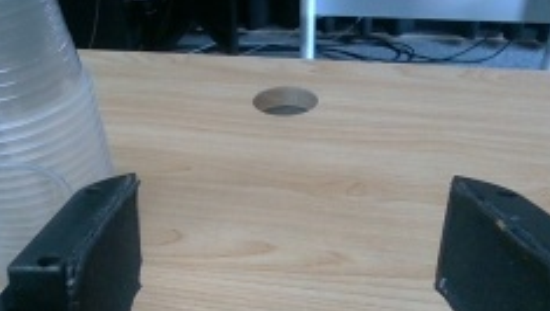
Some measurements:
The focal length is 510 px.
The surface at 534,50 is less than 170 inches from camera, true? Yes
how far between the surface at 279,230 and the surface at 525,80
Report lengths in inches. Estimated: 10.5 inches.
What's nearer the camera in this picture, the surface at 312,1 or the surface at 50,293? Pretty sure it's the surface at 50,293.
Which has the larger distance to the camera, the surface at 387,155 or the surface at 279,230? The surface at 387,155 lies farther out.
